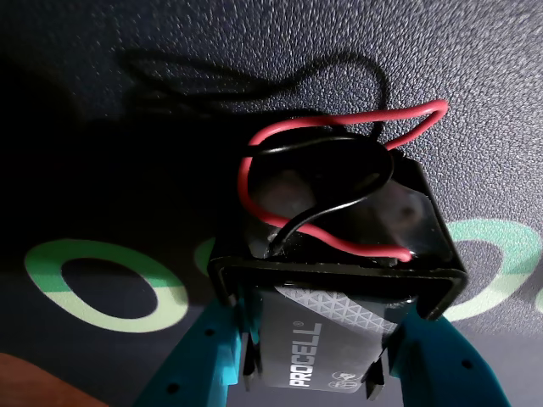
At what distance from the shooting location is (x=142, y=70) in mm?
83

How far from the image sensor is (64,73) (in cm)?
8.5

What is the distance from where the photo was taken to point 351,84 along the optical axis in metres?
0.083

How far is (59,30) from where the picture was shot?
78 mm

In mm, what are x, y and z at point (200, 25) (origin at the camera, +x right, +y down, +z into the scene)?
(-12, -51, 76)

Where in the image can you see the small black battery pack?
[338, 279]

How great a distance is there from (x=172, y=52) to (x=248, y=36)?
0.021 m

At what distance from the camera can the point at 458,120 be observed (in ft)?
0.286

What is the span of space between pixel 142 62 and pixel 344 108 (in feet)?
0.192

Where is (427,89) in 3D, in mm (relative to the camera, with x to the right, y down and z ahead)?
(50, -37, 83)

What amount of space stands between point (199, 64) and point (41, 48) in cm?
4.4

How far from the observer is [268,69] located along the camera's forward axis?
8.1 centimetres

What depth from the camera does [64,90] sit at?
88 mm

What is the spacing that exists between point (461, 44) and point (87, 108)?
0.106 metres

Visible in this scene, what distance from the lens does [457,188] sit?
0.330 feet
